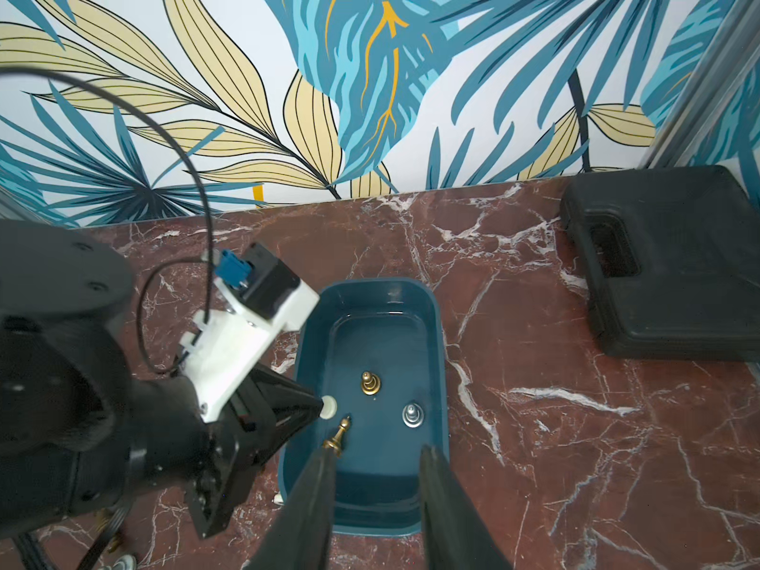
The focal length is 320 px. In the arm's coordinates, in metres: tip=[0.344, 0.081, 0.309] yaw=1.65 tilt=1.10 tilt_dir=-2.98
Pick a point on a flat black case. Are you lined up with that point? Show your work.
Flat black case: at (691, 266)
Spot straight below the gripper: (418, 510)
Error right in the image ≈ 0.314 m
Error up in the image ≈ 0.206 m
Image right, in the arm's axes = (cos(yaw), sin(yaw)) = (cos(1.65), sin(1.65)) = (-0.079, 0.997)
Image up, in the arm's axes = (-sin(yaw), cos(yaw)) = (-0.997, -0.079)
Move = error right · image right + error up · image up = 0.314 · (-0.079, 0.997) + 0.206 · (-0.997, -0.079) = (-0.230, 0.297) m
New position = tip + move = (0.344, 0.081) + (-0.230, 0.297) = (0.114, 0.378) m
Distance to move = √((-0.230)² + 0.297²) = 0.376 m
Lined up (within 0.02 m)? 0.376 ≥ 0.02, so no
